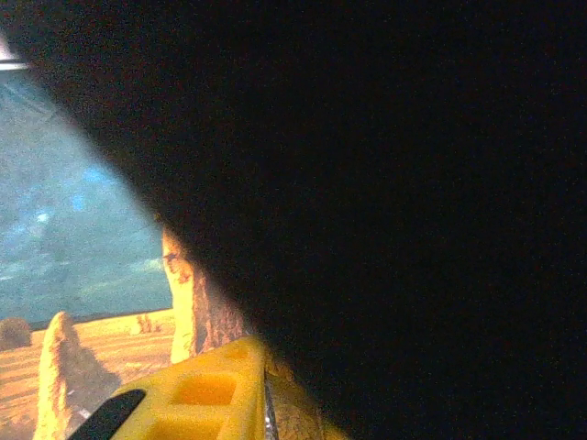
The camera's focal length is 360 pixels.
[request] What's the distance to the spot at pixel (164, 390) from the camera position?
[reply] Around 64 mm
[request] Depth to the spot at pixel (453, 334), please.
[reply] Around 72 mm
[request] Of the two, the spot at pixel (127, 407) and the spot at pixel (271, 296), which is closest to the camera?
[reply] The spot at pixel (127, 407)
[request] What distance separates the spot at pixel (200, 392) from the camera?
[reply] Around 71 mm
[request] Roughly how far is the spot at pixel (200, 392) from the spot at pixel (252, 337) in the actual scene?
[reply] Around 18 mm
